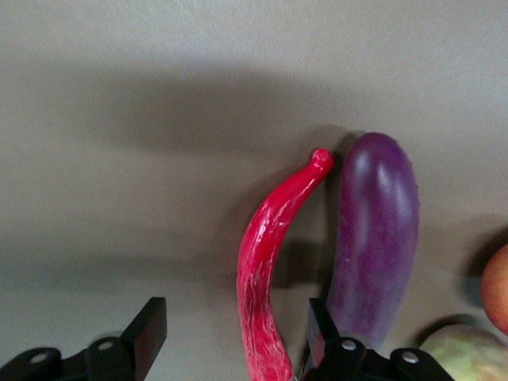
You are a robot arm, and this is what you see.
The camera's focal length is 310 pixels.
1. To slide the red chili pepper at (270, 269) toward the eggplant at (377, 237), which way should I push it, left or right, from the camera's view?
right
2. Suppose the eggplant at (377, 237) and a cup placed at the exact middle of the image trade positions. Which way does the cup travel, left or right?
right
